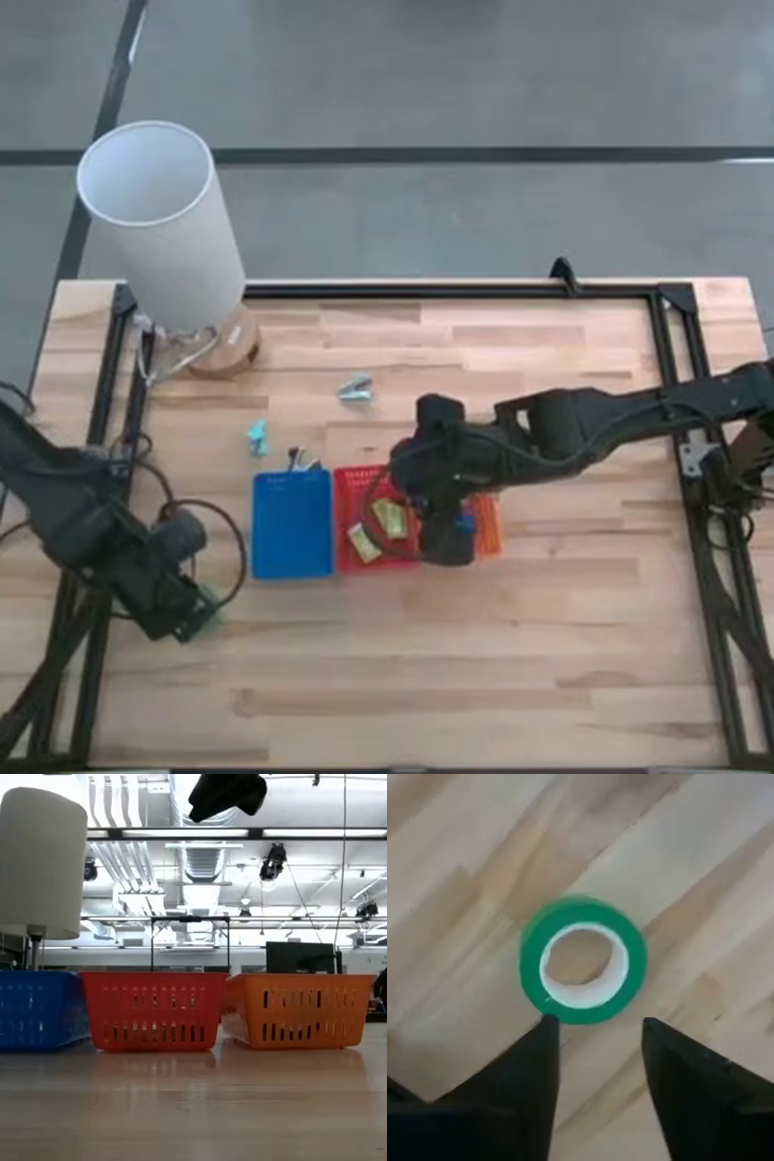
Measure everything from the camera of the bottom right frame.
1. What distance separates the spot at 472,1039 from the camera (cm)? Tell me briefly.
From where the picture was taken, the spot at 472,1039 is about 20.5 centimetres away.
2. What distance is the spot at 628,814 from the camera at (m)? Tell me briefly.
In camera coordinates, the spot at 628,814 has a depth of 0.178 metres.
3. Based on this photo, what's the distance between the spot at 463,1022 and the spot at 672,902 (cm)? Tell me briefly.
The straight-line distance between the spot at 463,1022 and the spot at 672,902 is 13.8 centimetres.
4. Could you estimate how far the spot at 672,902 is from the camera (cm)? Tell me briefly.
The depth of the spot at 672,902 is 20.0 centimetres.
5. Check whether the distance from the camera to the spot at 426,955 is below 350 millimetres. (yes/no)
Yes.
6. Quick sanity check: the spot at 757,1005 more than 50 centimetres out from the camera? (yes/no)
No.
